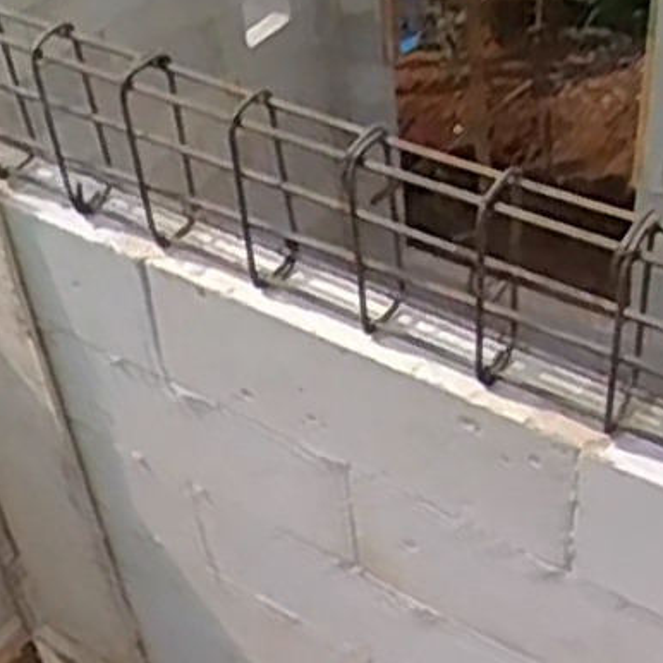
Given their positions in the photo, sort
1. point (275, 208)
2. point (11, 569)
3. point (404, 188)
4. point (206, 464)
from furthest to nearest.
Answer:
point (11, 569) → point (206, 464) → point (275, 208) → point (404, 188)

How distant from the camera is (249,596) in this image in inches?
78.96

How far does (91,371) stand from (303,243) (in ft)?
1.793

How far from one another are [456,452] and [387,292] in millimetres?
203

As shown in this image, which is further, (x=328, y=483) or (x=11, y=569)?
(x=11, y=569)

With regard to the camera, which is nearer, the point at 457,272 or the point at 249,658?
the point at 457,272

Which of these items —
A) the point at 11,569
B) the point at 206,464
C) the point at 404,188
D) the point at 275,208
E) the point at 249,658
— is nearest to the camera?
the point at 404,188

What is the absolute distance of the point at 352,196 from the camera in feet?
4.586

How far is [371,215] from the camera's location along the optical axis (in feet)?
4.571

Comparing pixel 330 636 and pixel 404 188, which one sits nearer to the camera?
pixel 404 188

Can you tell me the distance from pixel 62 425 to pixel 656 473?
1.157 m

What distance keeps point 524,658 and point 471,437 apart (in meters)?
0.379

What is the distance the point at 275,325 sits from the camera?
1.508m

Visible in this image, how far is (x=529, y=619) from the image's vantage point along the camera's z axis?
1506 millimetres

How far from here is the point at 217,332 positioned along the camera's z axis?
1.609 m

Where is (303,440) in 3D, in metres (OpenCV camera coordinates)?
(-0.037, 0.144, 1.622)

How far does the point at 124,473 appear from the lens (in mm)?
2031

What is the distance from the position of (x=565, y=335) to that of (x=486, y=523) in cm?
26.5

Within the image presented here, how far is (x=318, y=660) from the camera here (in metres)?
1.995

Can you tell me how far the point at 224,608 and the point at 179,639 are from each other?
0.250 metres

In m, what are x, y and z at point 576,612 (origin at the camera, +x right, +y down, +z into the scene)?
(0.288, 0.330, 1.428)

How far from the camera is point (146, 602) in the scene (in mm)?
2317

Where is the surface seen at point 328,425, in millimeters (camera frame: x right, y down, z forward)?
(-3, 118, 1550)
